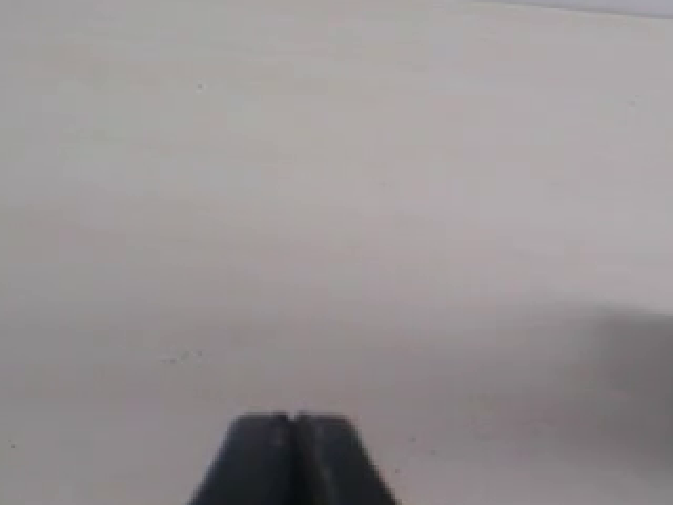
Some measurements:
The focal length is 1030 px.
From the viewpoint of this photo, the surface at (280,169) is 49 cm away.
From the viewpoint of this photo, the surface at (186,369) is 37 cm away.
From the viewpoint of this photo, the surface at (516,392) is 39 cm away.
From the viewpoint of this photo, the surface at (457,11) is 66 cm away.
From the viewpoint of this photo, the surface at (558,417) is 38 cm away.
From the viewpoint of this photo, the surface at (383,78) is 58 cm away.
